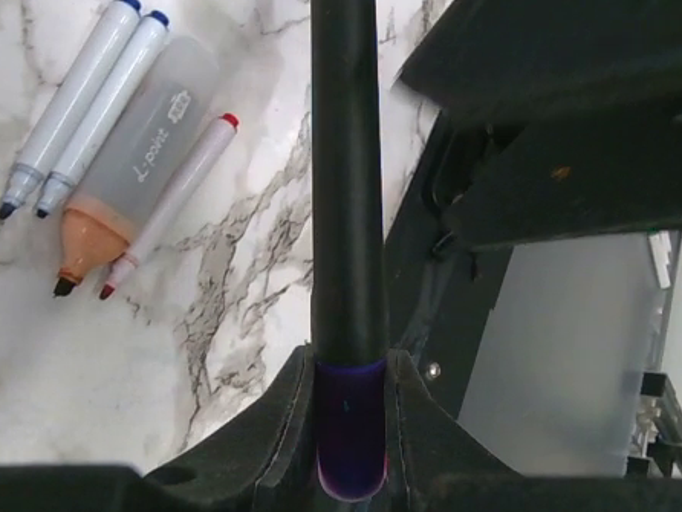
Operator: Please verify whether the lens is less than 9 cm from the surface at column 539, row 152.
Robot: Nope.
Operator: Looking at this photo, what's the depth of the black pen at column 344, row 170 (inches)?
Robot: Approximately 4.5 in.
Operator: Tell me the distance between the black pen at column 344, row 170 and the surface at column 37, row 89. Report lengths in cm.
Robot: Approximately 13.0 cm.
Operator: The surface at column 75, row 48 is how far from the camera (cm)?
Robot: Approximately 20.5 cm.
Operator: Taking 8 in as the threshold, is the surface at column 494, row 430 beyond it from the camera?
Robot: Yep.
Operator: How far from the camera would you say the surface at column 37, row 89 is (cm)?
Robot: Approximately 19.5 cm.
